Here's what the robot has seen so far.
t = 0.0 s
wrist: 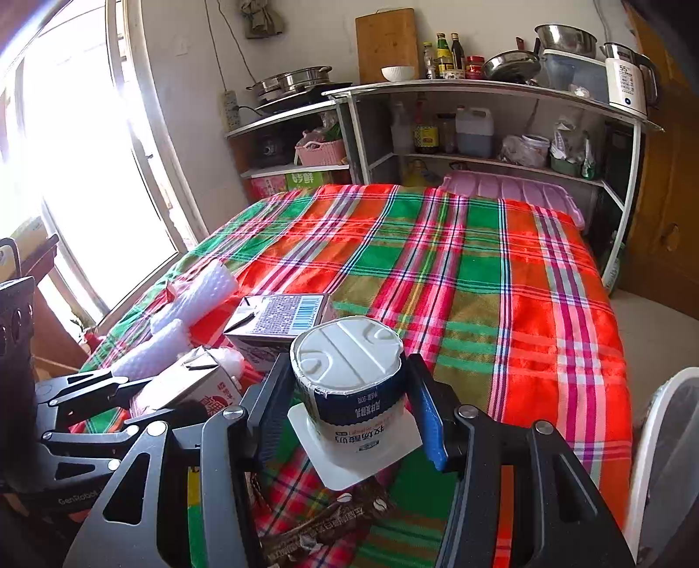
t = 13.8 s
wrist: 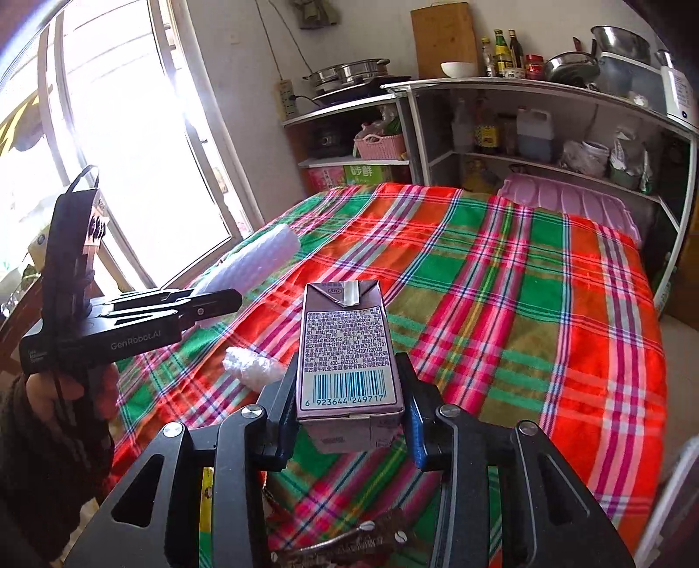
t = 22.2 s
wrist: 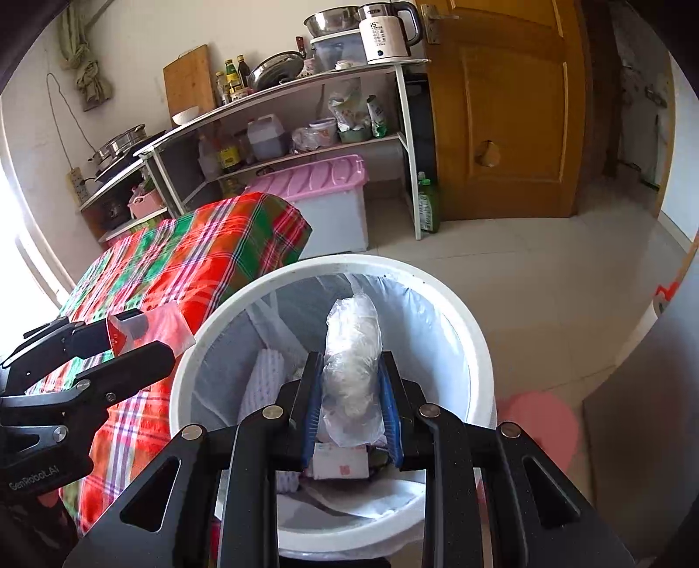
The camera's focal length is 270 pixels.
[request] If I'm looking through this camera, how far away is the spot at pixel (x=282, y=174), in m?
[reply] ~1.097 m
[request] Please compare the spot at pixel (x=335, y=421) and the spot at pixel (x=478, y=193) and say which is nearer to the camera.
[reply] the spot at pixel (x=335, y=421)
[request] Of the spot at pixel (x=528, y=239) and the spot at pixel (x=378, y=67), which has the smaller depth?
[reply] the spot at pixel (x=378, y=67)
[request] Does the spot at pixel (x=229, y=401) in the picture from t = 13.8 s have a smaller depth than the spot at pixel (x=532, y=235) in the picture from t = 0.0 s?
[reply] yes
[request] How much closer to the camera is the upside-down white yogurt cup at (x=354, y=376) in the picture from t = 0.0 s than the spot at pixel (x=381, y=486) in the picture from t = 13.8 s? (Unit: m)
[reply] 0.033 m
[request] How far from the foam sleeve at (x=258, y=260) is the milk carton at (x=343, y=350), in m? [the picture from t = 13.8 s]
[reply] ~0.134 m
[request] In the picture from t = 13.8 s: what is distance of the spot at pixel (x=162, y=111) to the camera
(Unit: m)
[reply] ~0.823 m
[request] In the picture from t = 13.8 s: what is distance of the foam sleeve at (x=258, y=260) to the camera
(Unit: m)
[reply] ~0.205 m
